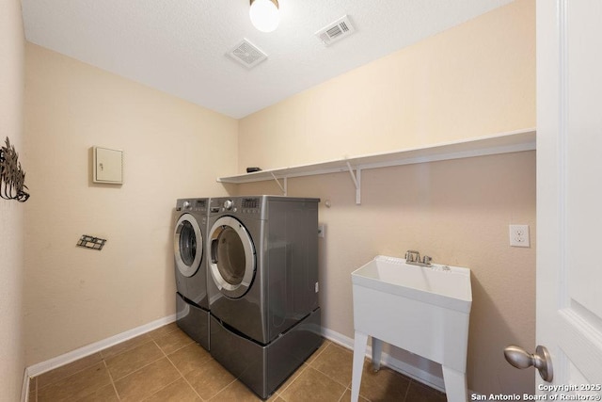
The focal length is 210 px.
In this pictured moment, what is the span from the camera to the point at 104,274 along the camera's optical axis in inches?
70.8

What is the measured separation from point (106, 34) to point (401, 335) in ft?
8.62

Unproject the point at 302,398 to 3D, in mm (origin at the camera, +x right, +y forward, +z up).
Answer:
(9, 1335, -1250)

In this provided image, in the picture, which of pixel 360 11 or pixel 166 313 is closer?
pixel 360 11

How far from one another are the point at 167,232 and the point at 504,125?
2824 millimetres

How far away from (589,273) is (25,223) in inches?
104

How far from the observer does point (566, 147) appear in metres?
0.43

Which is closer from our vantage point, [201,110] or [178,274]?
[178,274]

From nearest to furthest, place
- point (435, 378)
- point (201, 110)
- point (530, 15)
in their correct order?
1. point (530, 15)
2. point (435, 378)
3. point (201, 110)

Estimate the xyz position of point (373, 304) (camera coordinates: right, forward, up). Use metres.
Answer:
(0.40, 1.16, -0.57)

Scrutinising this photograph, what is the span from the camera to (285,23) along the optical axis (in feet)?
4.49

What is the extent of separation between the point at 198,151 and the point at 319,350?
2.35 m

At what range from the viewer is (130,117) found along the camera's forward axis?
194 centimetres

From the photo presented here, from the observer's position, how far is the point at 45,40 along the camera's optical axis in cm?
149

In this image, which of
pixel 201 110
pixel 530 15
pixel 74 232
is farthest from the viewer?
pixel 201 110

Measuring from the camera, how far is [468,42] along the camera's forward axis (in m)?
1.34

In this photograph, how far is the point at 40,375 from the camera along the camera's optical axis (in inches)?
58.9

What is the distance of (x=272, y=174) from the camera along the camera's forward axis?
2230 millimetres

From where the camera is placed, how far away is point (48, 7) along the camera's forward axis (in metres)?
1.25

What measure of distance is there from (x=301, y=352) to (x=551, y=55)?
6.42 ft

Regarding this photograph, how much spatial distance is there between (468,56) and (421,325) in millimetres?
1623

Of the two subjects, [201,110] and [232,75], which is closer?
[232,75]

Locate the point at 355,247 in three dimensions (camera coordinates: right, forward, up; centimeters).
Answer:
(46, 178, -39)
